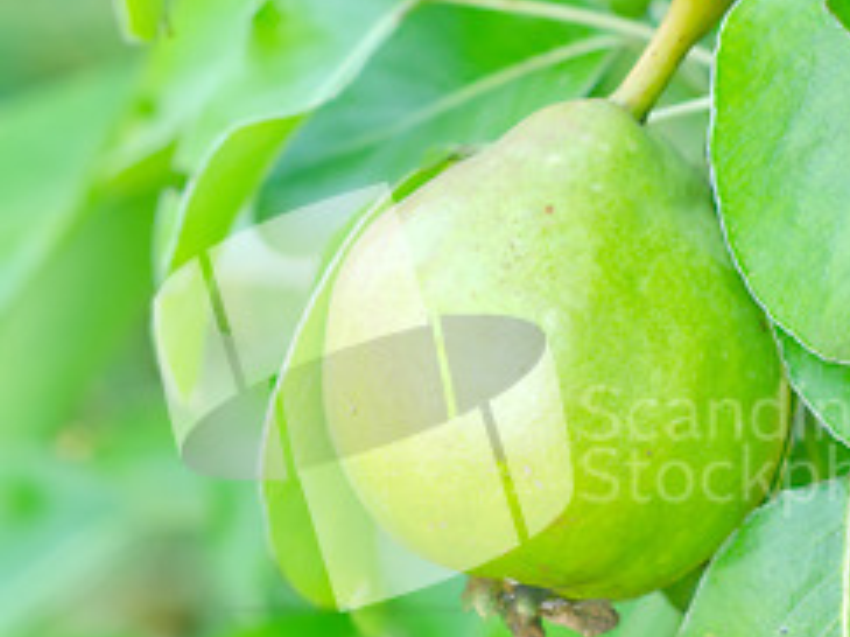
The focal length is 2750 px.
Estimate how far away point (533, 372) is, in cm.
32.9
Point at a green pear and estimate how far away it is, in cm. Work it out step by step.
Location: (554, 362)
Endpoints: (498, 141), (613, 596)
Size in pixels = sqrt((613 - 498)^2 + (596 - 141)^2) = 469 px
Physical size: about 5.7 cm
Depth = focal length * physical size / size in pixels = 2750 * 5.7 / 469 = 33.4 cm
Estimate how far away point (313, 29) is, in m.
0.431
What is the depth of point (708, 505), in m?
0.346
